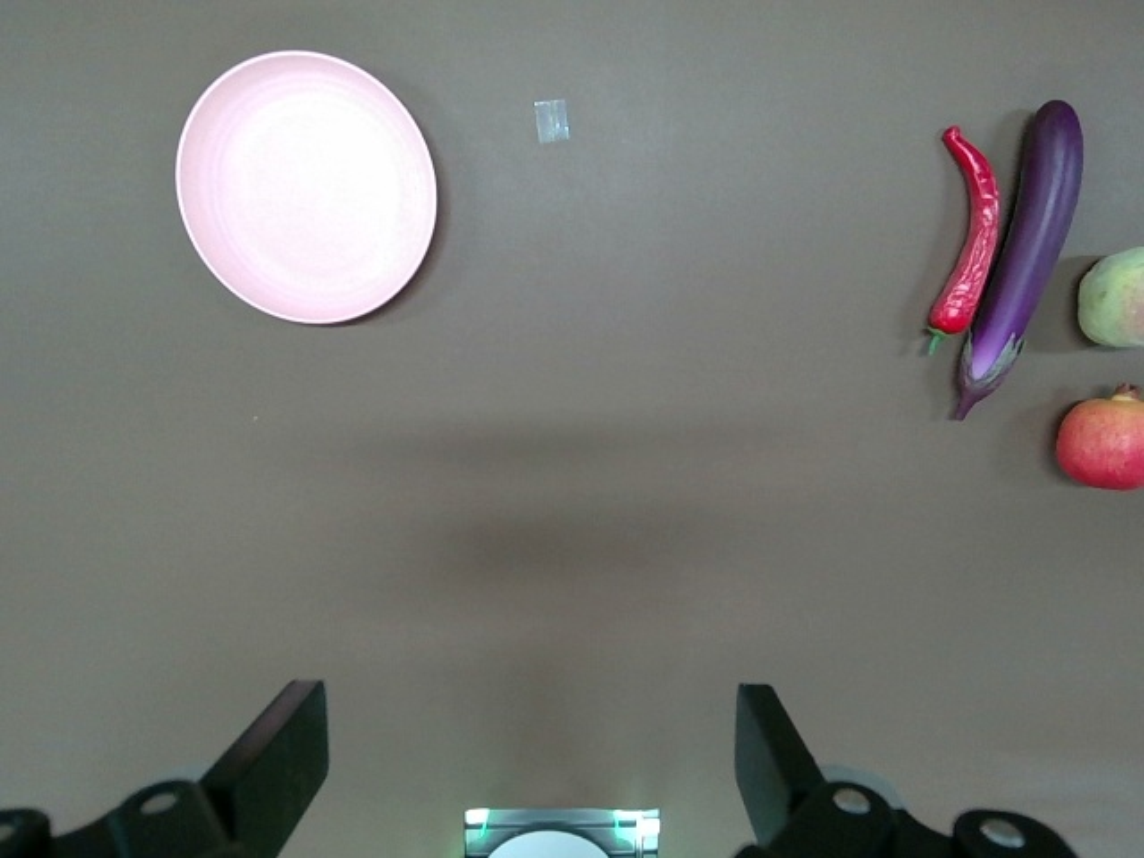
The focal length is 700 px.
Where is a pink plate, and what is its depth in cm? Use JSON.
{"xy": [304, 170], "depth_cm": 54.3}
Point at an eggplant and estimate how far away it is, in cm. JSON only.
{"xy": [1055, 142], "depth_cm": 51.2}
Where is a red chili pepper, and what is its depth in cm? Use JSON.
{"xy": [951, 313], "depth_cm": 55.4}
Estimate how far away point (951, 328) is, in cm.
56.1
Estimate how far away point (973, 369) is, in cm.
56.3
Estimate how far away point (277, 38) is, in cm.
52.6
